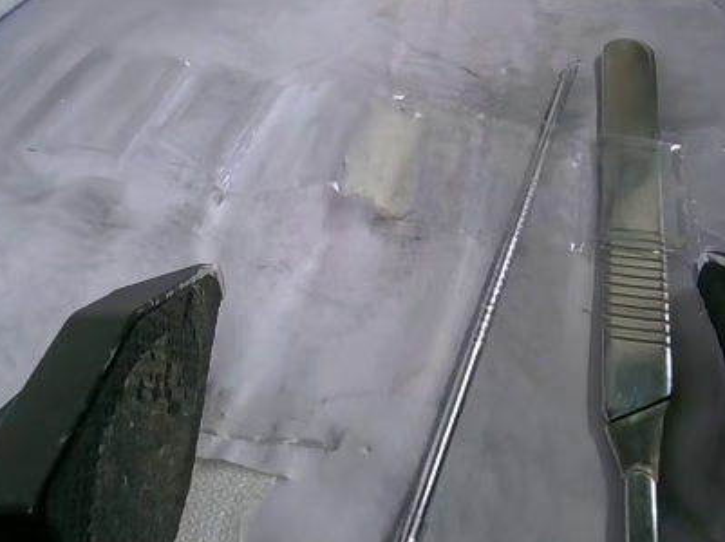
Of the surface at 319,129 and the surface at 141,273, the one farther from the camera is the surface at 319,129.
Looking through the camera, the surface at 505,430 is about 9.1 cm away.
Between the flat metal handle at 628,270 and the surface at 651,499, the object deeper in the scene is the flat metal handle at 628,270.
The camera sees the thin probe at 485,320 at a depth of 10.3 cm.
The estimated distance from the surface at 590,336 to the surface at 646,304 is 1.0 cm.
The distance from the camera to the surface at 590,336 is 9.9 cm.
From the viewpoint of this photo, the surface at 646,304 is 10.0 cm away.
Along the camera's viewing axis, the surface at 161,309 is 8.3 cm out.
